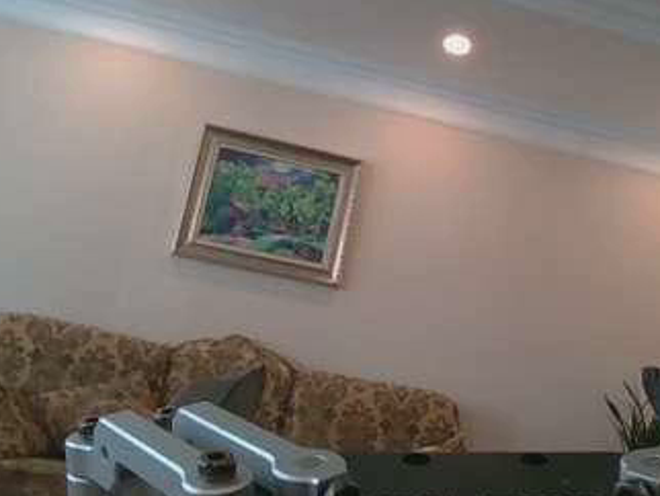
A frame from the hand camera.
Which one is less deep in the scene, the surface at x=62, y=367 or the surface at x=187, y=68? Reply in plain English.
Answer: The surface at x=62, y=367 is closest.
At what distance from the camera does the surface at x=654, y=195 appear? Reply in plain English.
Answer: The camera is 408cm from the surface at x=654, y=195.
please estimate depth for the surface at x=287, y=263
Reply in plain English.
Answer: About 377cm.
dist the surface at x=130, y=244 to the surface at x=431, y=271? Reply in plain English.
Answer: It comes to 139cm.
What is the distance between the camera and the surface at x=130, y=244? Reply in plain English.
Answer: I'd estimate 370cm.
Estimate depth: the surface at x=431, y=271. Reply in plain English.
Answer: About 386cm from the camera.
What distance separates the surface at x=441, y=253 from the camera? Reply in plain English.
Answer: Maybe 388cm.
